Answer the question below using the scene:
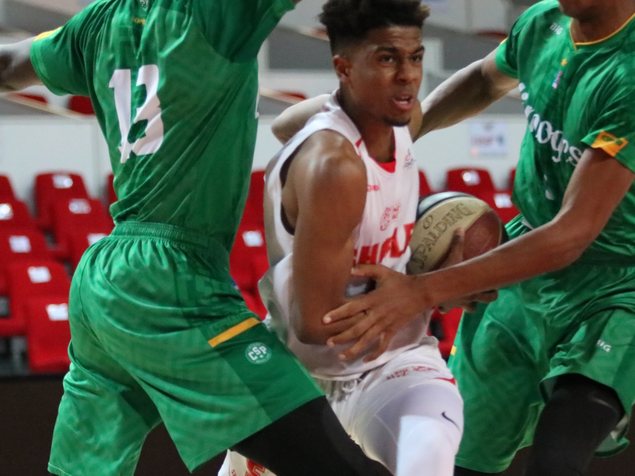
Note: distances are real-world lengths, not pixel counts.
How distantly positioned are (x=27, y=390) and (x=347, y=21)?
514cm

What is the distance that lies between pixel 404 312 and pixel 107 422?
0.67 metres

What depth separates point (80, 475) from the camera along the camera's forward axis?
16.7ft

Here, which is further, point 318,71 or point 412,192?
point 318,71

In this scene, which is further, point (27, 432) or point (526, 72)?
point (27, 432)

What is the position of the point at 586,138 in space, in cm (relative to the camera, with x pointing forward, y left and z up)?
(530, -58, 21)

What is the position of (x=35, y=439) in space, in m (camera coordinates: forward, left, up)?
(9.88, 1.14, -0.81)

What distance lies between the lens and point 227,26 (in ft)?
15.5

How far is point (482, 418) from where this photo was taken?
5905mm

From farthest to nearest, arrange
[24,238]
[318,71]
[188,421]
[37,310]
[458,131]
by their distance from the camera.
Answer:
[318,71], [458,131], [24,238], [37,310], [188,421]

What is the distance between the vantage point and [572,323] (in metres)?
5.62

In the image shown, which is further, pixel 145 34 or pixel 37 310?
pixel 37 310

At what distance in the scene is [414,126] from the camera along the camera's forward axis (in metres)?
5.97

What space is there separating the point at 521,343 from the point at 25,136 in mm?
10912

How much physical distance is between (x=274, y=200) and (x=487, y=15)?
1952 cm

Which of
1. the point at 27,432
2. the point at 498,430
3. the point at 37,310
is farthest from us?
the point at 37,310

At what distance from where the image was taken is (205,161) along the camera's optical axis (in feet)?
16.0

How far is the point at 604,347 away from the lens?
539 cm

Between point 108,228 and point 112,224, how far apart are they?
9 cm

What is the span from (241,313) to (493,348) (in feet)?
4.15

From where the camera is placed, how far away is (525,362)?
5.91 m

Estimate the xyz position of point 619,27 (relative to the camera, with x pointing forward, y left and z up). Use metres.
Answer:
(5.52, -0.68, 0.47)

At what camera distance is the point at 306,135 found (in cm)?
499
